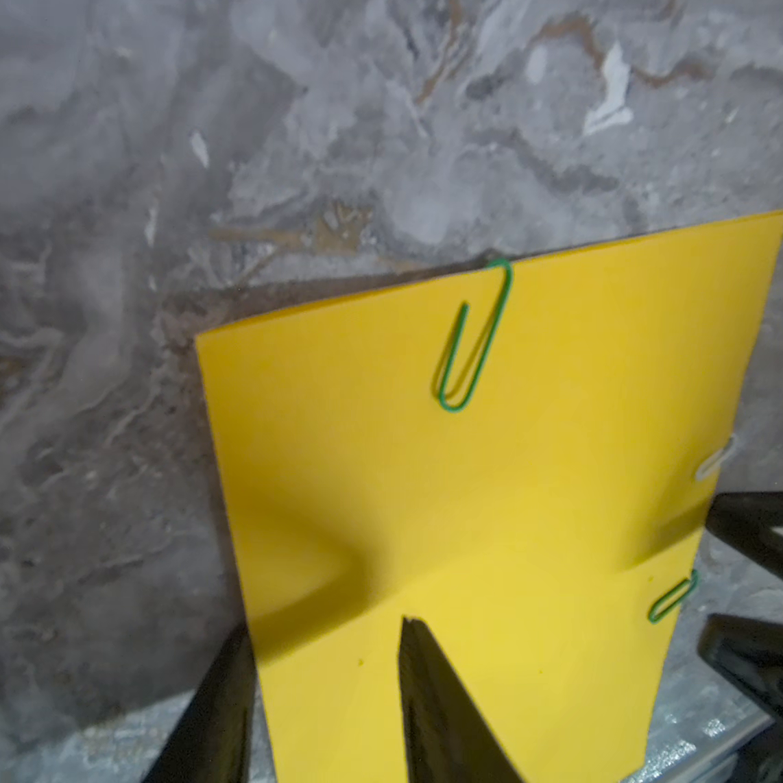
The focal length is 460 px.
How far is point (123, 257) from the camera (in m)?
0.063
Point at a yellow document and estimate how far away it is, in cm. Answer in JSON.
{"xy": [507, 521], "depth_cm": 10.9}
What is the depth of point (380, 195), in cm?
7.4
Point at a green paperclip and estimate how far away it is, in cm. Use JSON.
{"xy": [671, 596], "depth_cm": 15.9}
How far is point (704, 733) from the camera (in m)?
0.224
